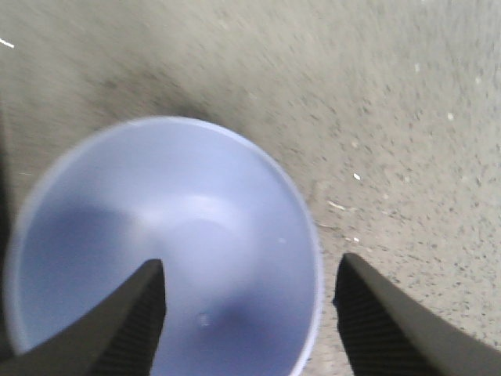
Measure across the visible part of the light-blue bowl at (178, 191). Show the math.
True span ≈ 15.4 cm
Opposite edges: (9, 246), (318, 246)
Apparent span = 318 - 9 = 309 px
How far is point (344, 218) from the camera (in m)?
0.242
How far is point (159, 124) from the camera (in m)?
0.196
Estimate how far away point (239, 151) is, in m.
0.196
